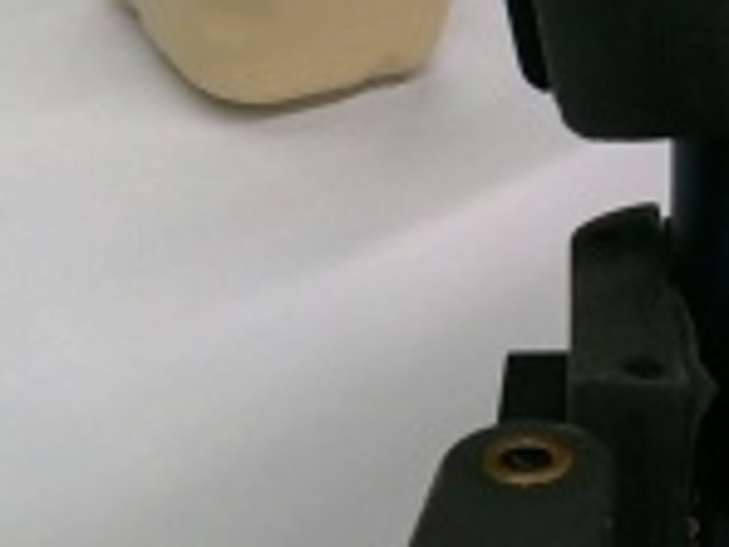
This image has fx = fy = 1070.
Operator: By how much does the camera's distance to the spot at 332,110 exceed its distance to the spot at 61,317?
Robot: Approximately 0.063 m.
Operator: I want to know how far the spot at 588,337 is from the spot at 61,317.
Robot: Straight line: 0.193 m.
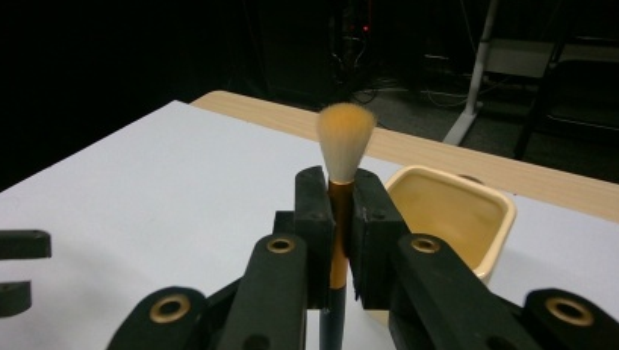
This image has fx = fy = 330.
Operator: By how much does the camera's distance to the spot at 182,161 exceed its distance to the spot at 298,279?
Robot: Approximately 0.421 m.
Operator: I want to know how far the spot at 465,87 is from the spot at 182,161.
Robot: Straight line: 1.893 m.
